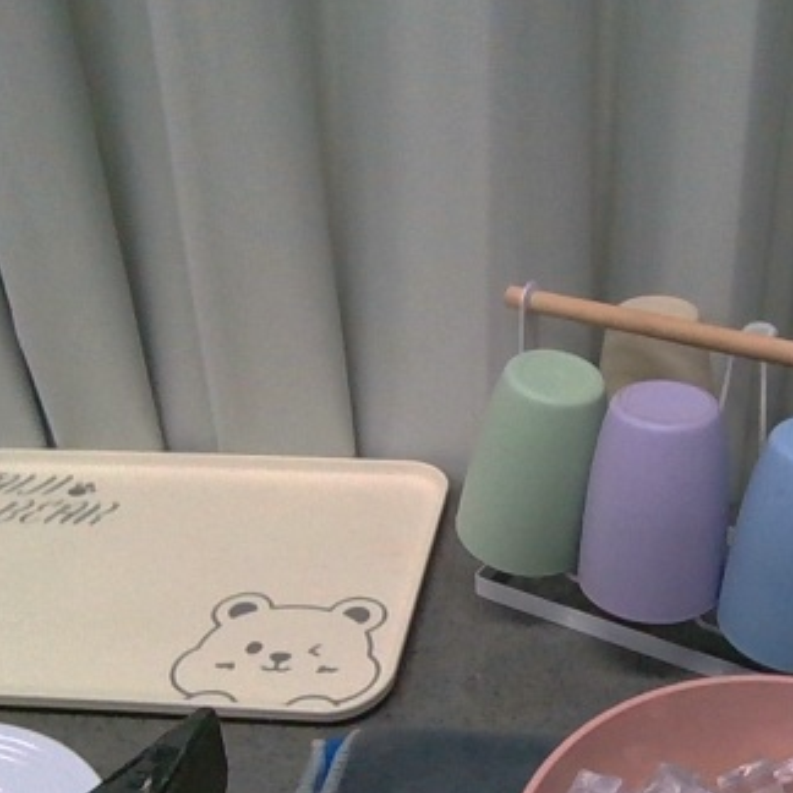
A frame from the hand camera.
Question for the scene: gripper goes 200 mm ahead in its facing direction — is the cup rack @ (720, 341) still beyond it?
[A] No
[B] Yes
[B]
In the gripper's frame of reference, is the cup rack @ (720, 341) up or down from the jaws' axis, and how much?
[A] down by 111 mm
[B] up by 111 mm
[A]
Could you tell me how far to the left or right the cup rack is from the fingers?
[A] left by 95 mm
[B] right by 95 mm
[B]
